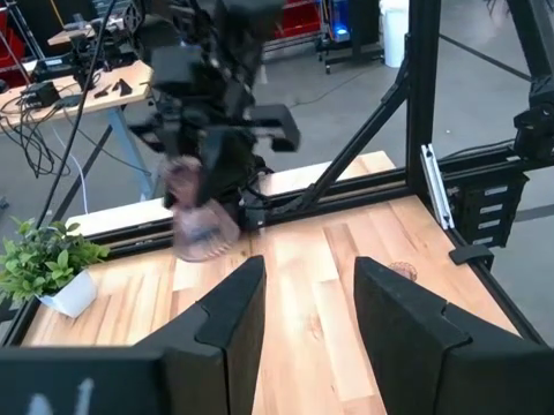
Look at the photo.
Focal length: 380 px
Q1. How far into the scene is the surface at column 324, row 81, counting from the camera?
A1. The camera depth at the surface at column 324, row 81 is 365.5 centimeters.

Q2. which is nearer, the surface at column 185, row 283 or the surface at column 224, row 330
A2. From the camera's viewpoint, the closer of the surface at column 185, row 283 and the surface at column 224, row 330 is the surface at column 224, row 330.

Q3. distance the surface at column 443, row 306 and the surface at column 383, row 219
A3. The vector from the surface at column 443, row 306 to the surface at column 383, row 219 has a length of 63.3 centimeters.

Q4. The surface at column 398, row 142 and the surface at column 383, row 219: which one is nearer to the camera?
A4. Depth-wise, of the surface at column 398, row 142 and the surface at column 383, row 219, the nearer is the surface at column 383, row 219.

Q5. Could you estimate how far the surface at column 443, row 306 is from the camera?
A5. The surface at column 443, row 306 lies at roughly 7.3 centimeters from the camera.

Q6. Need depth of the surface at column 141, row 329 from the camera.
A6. The distance between the camera and the surface at column 141, row 329 comes out to 57.8 centimeters.

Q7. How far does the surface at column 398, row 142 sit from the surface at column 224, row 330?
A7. A straight line from the surface at column 224, row 330 to the surface at column 398, row 142 would be 240.7 centimeters long.

